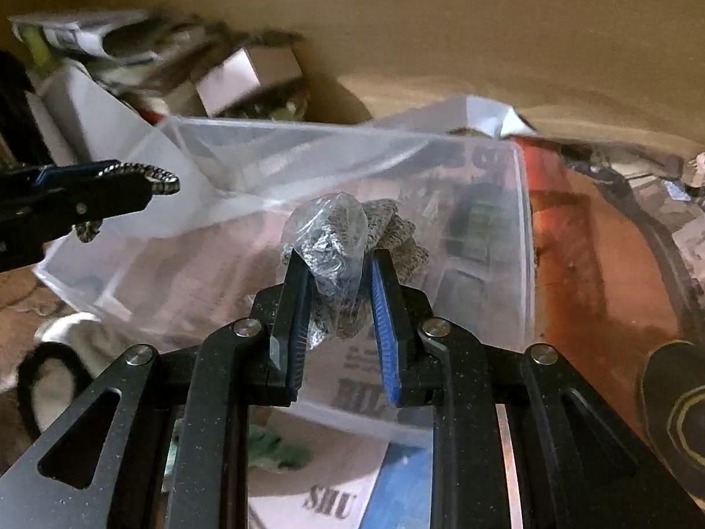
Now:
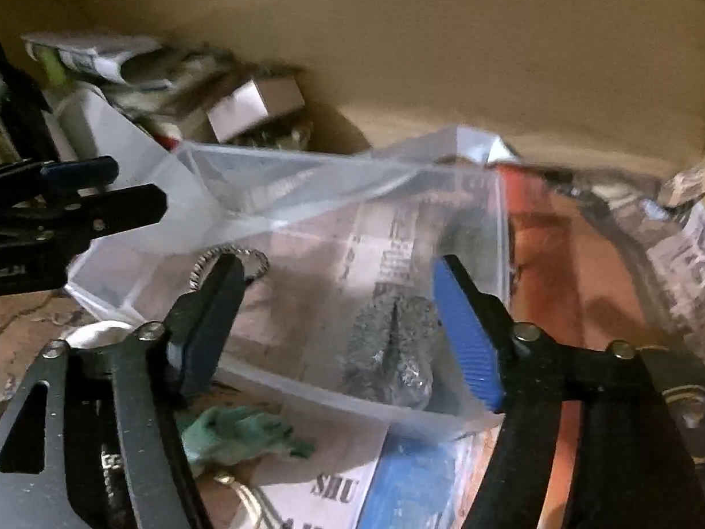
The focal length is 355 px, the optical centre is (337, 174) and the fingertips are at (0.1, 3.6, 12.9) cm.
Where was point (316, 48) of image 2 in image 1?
[312, 15]
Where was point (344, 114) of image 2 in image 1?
[344, 84]
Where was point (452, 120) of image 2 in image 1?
[460, 90]
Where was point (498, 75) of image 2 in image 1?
[509, 40]
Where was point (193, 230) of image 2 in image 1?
[180, 211]
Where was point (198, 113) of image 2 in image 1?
[187, 87]
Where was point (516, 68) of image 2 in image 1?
[528, 33]
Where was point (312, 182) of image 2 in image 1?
[309, 156]
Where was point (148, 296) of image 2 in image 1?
[129, 285]
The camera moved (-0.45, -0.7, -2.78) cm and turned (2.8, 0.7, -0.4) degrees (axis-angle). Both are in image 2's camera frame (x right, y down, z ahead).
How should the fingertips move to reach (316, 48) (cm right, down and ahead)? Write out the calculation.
Match in image 1: (312, 15)
Lens distortion: too large to triangulate
Depth by eye ~ 33.2 cm
Right of the camera ~ -2.1 cm
Down from the camera ~ -12.4 cm
From the fingertips = (right, down, depth) - fingertips = (-2.1, -12.4, 33.2) - (0.1, 3.6, 12.9) = (-2.2, -16.0, 20.3) cm
Between the fingers? no
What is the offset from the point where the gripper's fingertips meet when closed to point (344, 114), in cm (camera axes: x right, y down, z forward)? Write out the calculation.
Match in image 1: (344, 84)
Lens distortion: too large to triangulate
Depth by eye ~ 36.7 cm
Right of the camera = (x - centre x) * depth / focal length = (344 - 337) * 36.7 / 355 = 0.7 cm
Down from the camera = (y - centre y) * depth / focal length = (114 - 174) * 36.7 / 355 = -6.2 cm
From the fingertips = (right, down, depth) - fingertips = (0.7, -6.2, 36.7) - (0.1, 3.6, 12.9) = (0.6, -9.8, 23.8) cm
Between the fingers? no
